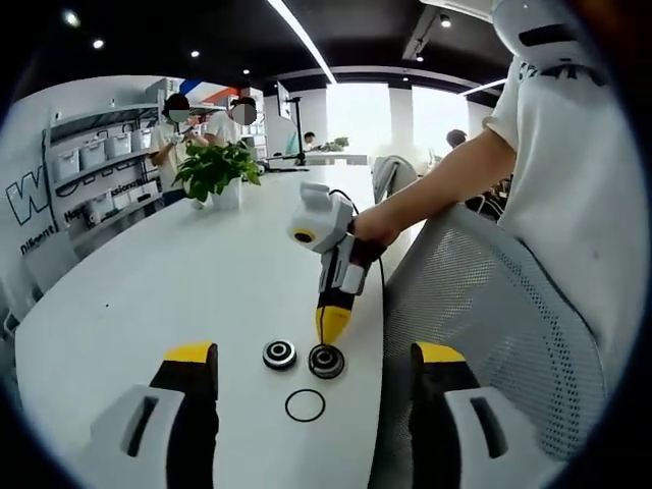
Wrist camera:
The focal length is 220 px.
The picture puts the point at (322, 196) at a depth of 25 cm.
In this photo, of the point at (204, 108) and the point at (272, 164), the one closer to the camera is the point at (272, 164).
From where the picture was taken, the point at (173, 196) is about 133 cm away.
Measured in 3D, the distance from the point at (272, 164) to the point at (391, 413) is 215 cm.
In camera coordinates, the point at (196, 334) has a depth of 28 cm.
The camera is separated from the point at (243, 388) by 21 cm.
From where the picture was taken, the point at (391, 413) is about 19 cm away.
